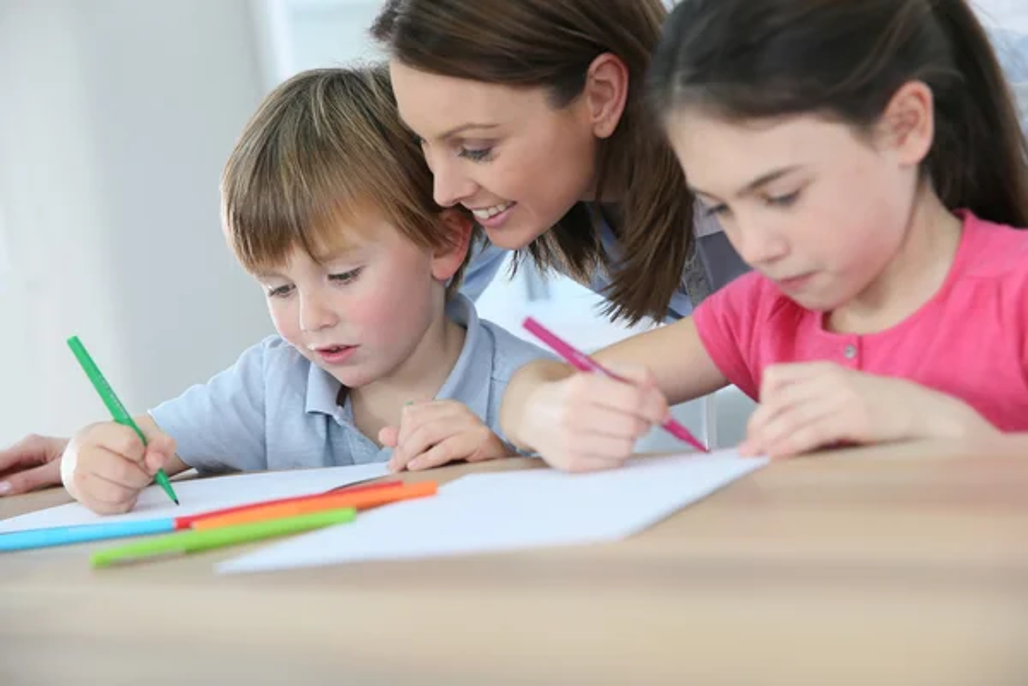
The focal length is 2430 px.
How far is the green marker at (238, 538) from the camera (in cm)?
131.0
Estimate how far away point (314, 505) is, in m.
1.364
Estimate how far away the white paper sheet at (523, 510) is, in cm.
128.6
